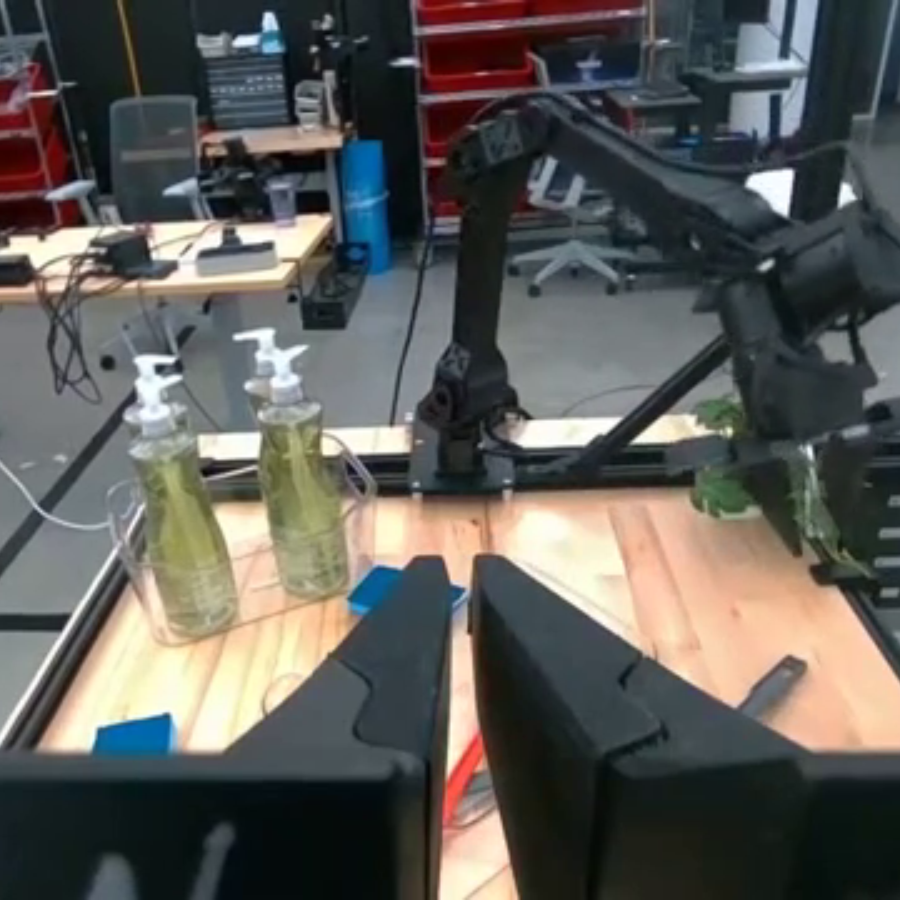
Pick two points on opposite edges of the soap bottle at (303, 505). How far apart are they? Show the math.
Physical size ≈ 25.3 cm
Edge pixels: (273, 348), (321, 596)
Apparent size = sqrt((321 - 273)^2 + (596 - 348)^2) = 253 px
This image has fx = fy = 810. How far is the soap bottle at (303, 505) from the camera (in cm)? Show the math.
Depth = focal length * physical size / apparent size = 810 * 25.3 / 253 = 81.0 cm
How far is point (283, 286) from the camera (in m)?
2.07
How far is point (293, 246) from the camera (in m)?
2.25
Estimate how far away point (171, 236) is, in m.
2.44
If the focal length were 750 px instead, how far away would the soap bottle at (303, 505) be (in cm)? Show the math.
Depth = focal length * physical size / apparent size = 750 * 25.3 / 253 = 75.0 cm
